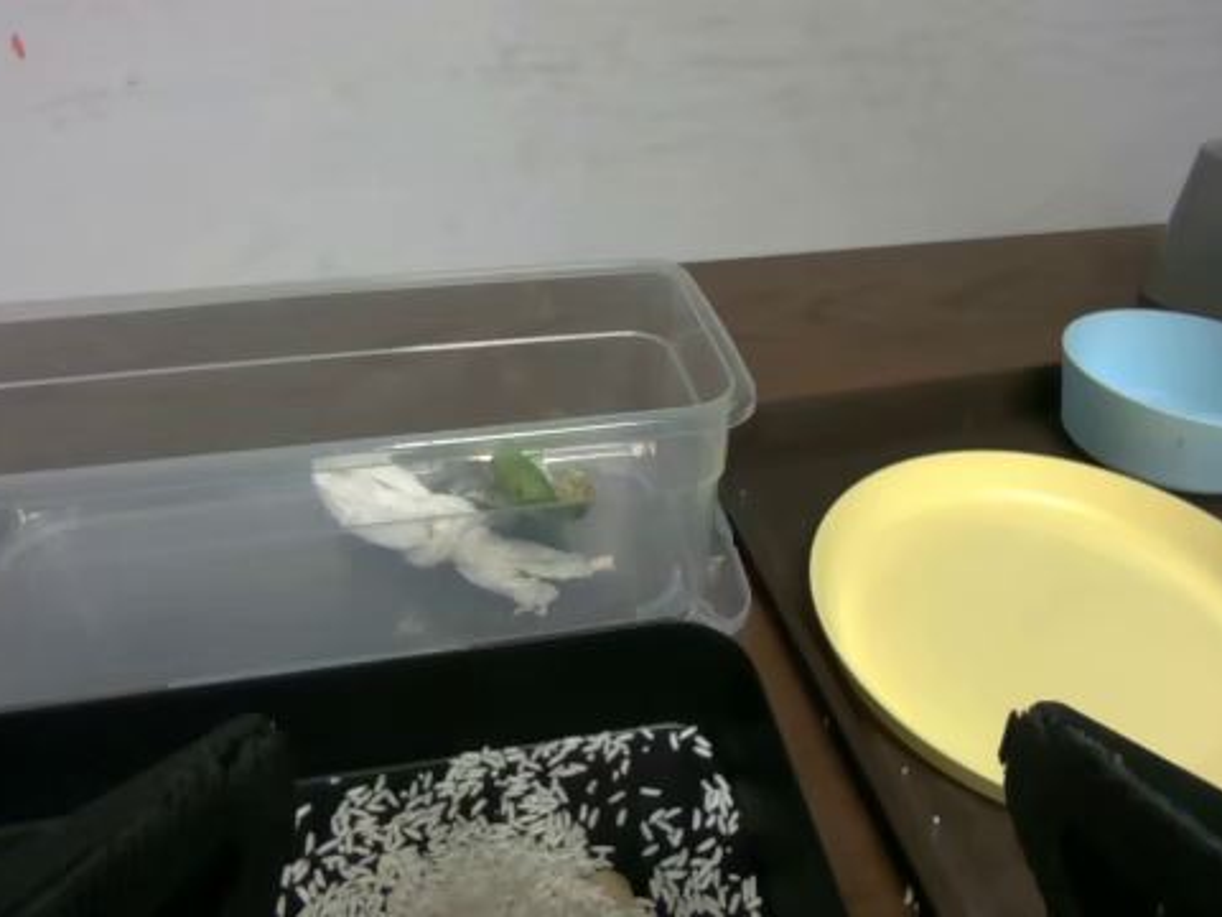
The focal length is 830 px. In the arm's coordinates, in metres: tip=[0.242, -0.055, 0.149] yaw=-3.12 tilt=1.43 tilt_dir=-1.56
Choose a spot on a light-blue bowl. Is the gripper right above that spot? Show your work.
Light-blue bowl: at (1192, 436)
Spot straight below the gripper: below the image
Offset right in the image ≈ 0.248 m
Offset up in the image ≈ 0.247 m
Image right, in the arm's axes = (cos(yaw), sin(yaw)) = (cos(-3.12), sin(-3.12)) = (-1.000, -0.022)
Image up, in the arm's axes = (-sin(yaw), cos(yaw)) = (0.022, -1.000)
Move = offset right × image right + offset up × image up = 0.248 × (-1.000, -0.022) + 0.247 × (0.022, -1.000) = (-0.243, -0.252) m
Target = tip + move = (0.242, -0.055) + (-0.243, -0.252) = (-0.001, -0.307) m
Length of the move = √((-0.243)² + (-0.252)²) = 0.350 m
Lined up (within 0.02 m)? 0.350 ≥ 0.02, so no
